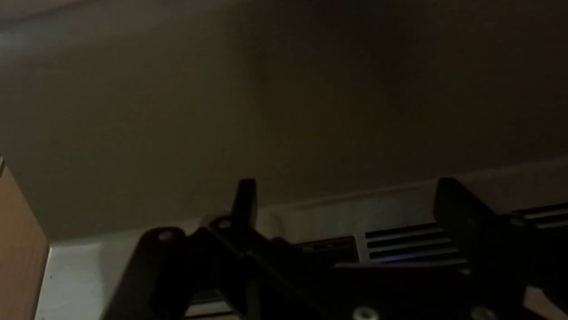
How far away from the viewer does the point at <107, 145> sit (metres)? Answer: ~0.199 metres
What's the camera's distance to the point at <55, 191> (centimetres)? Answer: ~22.5 centimetres
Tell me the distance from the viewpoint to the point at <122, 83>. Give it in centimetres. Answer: ~17.2 centimetres
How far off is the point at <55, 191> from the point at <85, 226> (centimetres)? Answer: ~4.1 centimetres
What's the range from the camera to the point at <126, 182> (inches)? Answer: ~8.7 inches
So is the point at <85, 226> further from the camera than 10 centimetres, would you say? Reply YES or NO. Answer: YES
